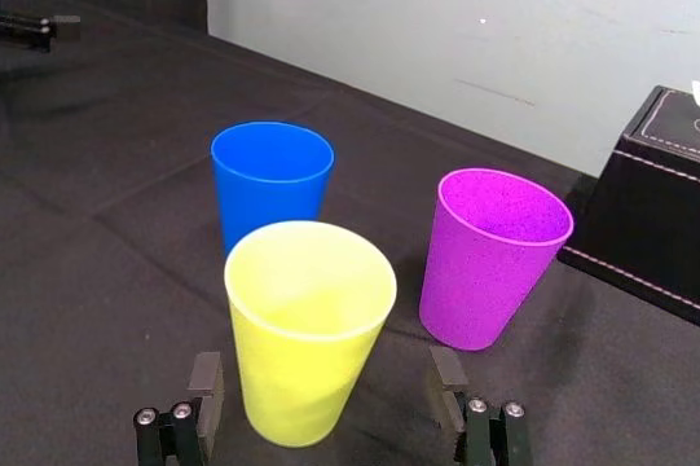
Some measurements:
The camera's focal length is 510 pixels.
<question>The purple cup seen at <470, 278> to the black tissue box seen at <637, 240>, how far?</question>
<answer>0.143 m.</answer>
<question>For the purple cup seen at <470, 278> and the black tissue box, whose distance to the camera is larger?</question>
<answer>The black tissue box.</answer>
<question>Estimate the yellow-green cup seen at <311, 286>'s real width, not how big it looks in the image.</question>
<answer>0.053 m.</answer>
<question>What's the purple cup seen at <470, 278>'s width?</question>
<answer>0.055 m.</answer>
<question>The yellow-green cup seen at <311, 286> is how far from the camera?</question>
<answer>0.222 m.</answer>
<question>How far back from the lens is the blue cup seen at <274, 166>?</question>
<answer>0.303 m.</answer>
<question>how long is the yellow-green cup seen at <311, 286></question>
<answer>0.088 m.</answer>
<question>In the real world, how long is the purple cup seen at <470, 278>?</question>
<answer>0.093 m.</answer>
